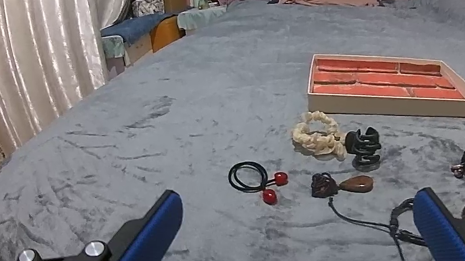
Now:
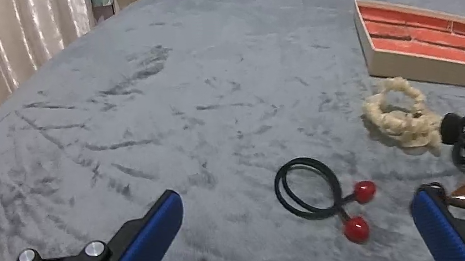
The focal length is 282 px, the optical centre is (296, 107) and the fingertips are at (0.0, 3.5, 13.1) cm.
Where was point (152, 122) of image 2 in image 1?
[160, 144]
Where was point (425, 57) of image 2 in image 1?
[357, 95]
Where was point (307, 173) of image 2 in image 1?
[249, 169]
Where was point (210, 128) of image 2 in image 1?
[196, 147]
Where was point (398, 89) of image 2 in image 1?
[317, 119]
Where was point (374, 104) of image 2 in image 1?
[298, 129]
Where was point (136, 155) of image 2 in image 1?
[150, 161]
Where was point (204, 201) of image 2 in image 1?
[187, 182]
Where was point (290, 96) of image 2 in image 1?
[249, 128]
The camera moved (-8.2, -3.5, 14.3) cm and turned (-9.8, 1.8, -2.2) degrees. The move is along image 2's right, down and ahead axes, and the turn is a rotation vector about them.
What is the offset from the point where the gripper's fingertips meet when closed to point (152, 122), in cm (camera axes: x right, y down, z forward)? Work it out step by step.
In image 1: (160, 144)
Lens distortion: too large to triangulate
Estimated depth ~ 24.9 cm
Right of the camera ~ -14.0 cm
Down from the camera ~ 1.4 cm
Offset = (right, down, depth) - fingertips = (-14.0, 1.4, 24.9) - (0.0, 3.5, 13.1) = (-14.0, -2.1, 11.8) cm
Is that point where the fingertips would close? no
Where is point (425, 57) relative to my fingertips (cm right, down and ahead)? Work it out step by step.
In image 1: (357, 95)
Lens distortion: too large to triangulate
Estimated depth ~ 30.5 cm
Right of the camera ~ 15.2 cm
Down from the camera ~ -6.0 cm
Offset = (right, down, depth) - fingertips = (15.2, -6.0, 30.5) - (0.0, 3.5, 13.1) = (15.2, -9.5, 17.4) cm
Is that point where the fingertips would close? no
